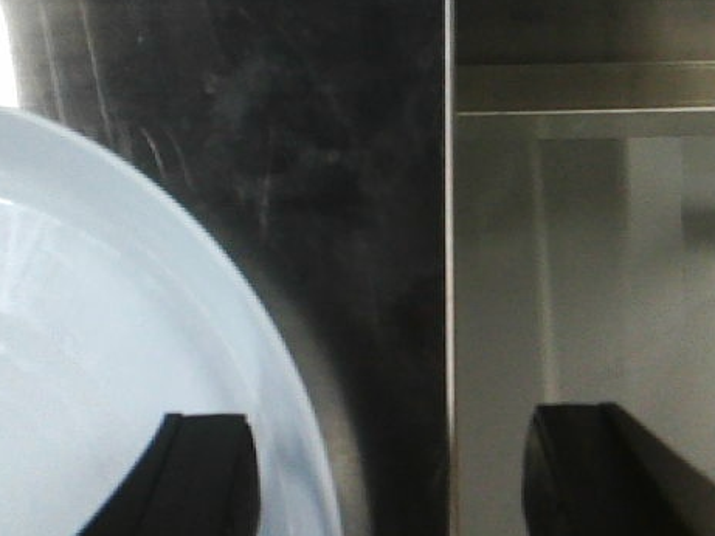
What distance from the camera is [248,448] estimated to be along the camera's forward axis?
0.348 feet

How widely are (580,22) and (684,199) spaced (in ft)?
1.431

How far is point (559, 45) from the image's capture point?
0.584 meters

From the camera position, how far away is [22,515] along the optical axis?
150 millimetres

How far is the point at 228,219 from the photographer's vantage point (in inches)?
6.14

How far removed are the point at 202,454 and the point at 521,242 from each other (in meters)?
0.890

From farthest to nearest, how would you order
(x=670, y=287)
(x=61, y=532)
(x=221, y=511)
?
(x=670, y=287) → (x=61, y=532) → (x=221, y=511)

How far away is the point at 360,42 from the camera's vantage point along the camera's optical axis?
0.531 feet

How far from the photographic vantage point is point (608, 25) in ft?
1.911

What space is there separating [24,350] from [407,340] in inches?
2.98

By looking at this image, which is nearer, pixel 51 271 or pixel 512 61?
pixel 51 271

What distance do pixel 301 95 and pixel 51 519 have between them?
0.314 feet

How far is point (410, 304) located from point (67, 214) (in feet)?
0.230

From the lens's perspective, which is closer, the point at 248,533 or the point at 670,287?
the point at 248,533

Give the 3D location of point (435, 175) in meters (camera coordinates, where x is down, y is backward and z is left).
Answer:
(-0.019, -0.154, -0.016)

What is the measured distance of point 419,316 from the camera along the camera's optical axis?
0.148 m

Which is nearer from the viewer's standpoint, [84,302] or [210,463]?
[210,463]

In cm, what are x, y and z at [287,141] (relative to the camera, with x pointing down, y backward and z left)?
(-2.6, -15.8, 1.4)

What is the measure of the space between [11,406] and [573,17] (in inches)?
21.22

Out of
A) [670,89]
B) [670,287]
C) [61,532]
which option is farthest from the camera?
[670,287]

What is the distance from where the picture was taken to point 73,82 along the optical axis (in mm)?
166

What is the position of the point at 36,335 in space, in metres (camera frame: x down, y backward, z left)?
(0.013, -0.157, 0.063)

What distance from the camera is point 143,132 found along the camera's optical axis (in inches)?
6.38
